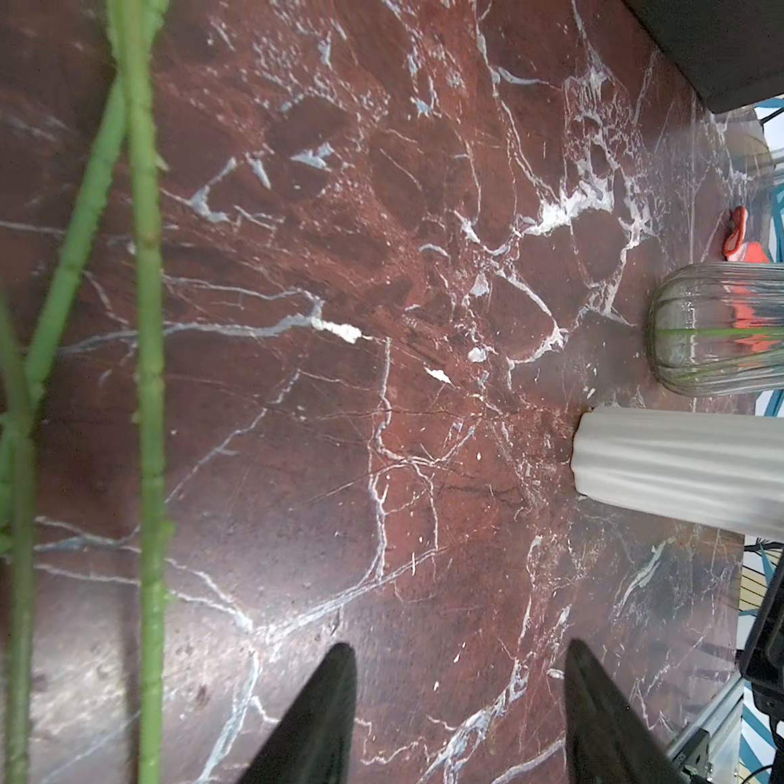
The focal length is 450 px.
From the camera's view, is it false that the ribbed white vase is to the left of the gripper?
yes
Swiping the ribbed white vase away from the gripper: right or left, from the camera's view?
right
